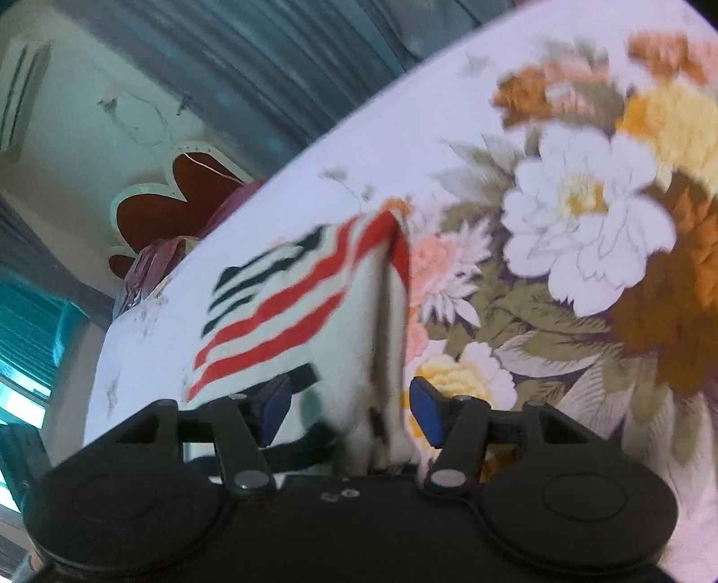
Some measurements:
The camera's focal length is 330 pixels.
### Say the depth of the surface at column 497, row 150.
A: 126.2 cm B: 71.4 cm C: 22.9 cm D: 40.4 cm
C

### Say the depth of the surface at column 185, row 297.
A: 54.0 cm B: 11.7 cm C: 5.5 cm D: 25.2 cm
A

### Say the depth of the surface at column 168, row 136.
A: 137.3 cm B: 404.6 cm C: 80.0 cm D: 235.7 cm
A

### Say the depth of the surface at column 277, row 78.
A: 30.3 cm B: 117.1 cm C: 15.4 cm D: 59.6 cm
B

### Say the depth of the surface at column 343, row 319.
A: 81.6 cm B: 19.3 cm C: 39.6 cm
B

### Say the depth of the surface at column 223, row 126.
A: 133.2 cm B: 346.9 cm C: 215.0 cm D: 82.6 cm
A

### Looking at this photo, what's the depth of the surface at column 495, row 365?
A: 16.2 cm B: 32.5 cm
A

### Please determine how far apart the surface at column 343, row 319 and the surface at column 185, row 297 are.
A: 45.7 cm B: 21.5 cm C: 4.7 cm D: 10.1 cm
A

